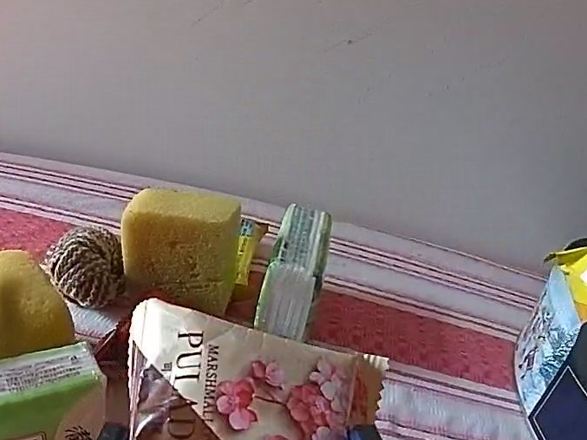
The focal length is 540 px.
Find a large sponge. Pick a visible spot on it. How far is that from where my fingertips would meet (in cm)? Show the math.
Where the fingertips would meet: at (232, 438), depth: about 13.1 cm
Large sponge: at (179, 240), depth: about 25.5 cm
Forward = object depth - fingertip depth = 25.5 - 13.1 = 12.4 cm
Right of the fingertips: about -2.6 cm
Down from the fingertips: about -6.3 cm
Distance = sqrt(forward^2 + right^2 + down^2) = sqrt(12.4^2 + (-2.6)^2 + (-6.3)^2) = 14.1 cm
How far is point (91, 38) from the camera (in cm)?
38.0
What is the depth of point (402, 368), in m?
0.28
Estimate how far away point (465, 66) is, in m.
0.34
